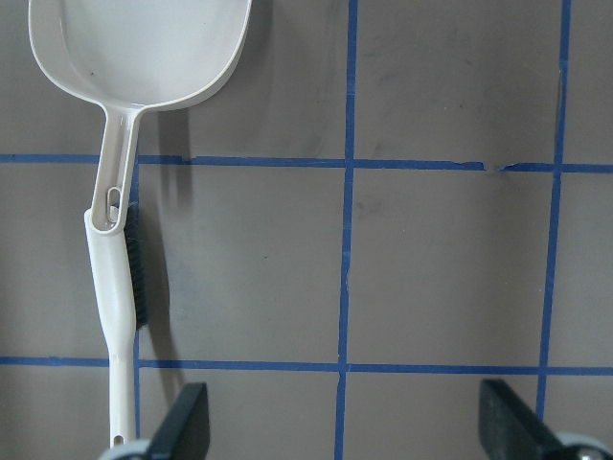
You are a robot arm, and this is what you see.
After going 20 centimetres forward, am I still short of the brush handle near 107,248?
Yes

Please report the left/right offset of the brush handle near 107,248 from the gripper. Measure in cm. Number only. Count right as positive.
-22.1

